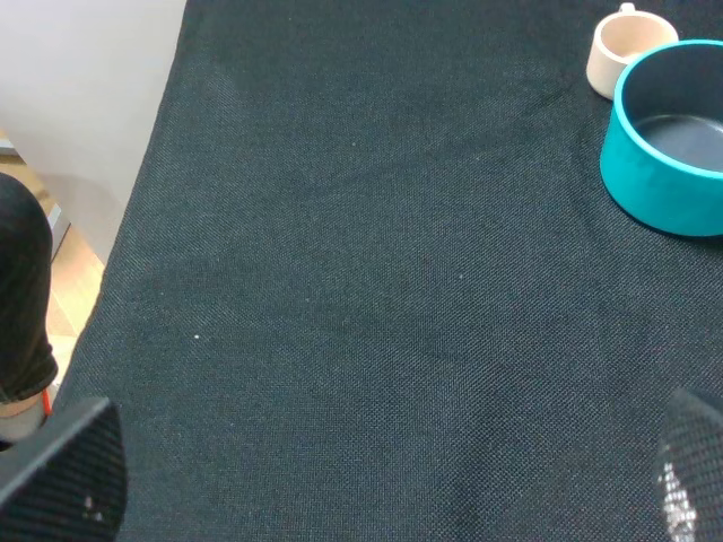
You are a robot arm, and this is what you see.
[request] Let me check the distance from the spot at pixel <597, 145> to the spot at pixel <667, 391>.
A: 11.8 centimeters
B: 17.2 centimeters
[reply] B: 17.2 centimeters
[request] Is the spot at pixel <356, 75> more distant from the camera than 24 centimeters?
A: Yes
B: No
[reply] A: Yes
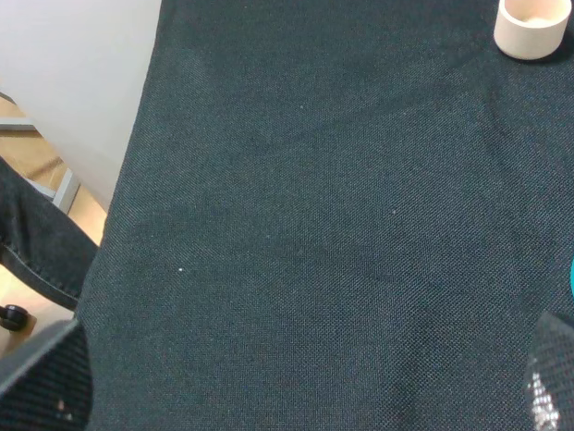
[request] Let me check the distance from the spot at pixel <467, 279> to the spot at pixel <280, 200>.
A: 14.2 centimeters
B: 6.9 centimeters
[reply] A: 14.2 centimeters
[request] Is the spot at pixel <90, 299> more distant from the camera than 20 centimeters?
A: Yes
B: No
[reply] A: Yes
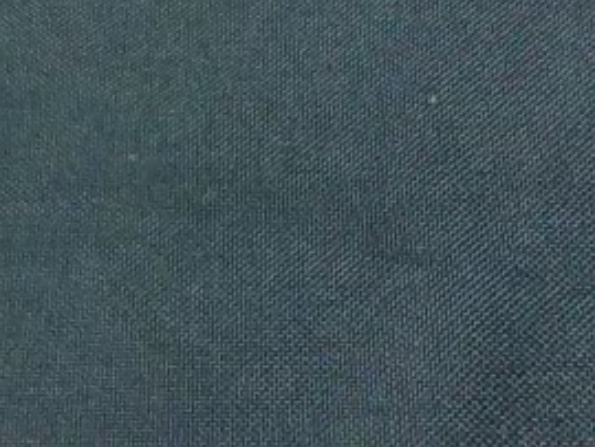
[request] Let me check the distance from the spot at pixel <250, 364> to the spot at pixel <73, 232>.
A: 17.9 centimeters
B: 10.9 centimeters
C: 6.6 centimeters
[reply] C: 6.6 centimeters
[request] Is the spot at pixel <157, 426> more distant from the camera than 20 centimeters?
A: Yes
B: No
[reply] A: Yes
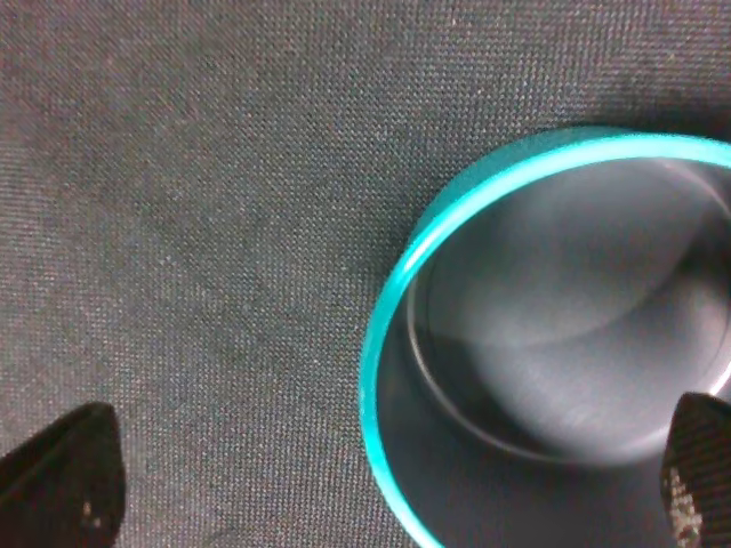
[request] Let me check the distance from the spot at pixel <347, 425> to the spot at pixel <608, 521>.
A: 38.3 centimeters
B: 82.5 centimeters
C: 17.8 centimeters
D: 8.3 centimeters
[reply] D: 8.3 centimeters
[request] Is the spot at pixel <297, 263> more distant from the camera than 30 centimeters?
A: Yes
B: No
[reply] B: No
